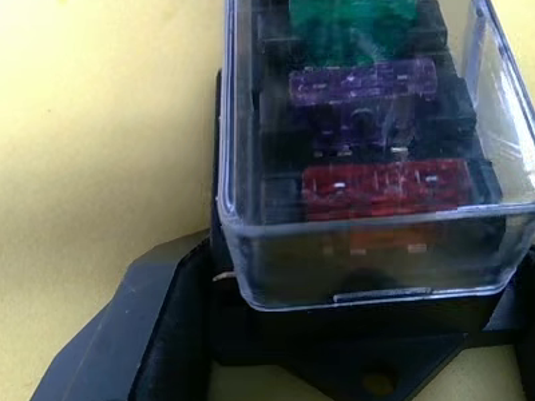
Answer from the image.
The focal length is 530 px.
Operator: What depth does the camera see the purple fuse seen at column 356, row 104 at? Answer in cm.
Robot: Maybe 7.4 cm.
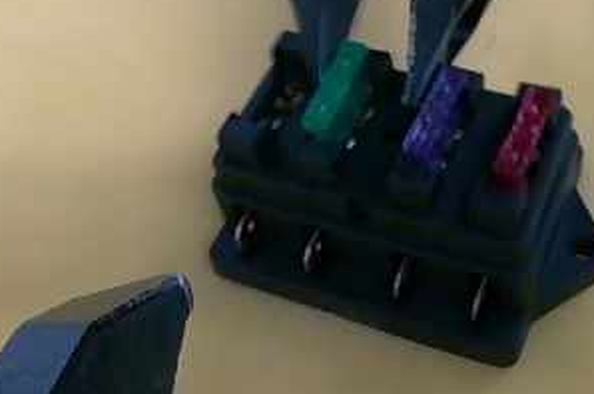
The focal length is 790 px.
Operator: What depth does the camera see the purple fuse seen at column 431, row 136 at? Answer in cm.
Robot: Maybe 13.6 cm.
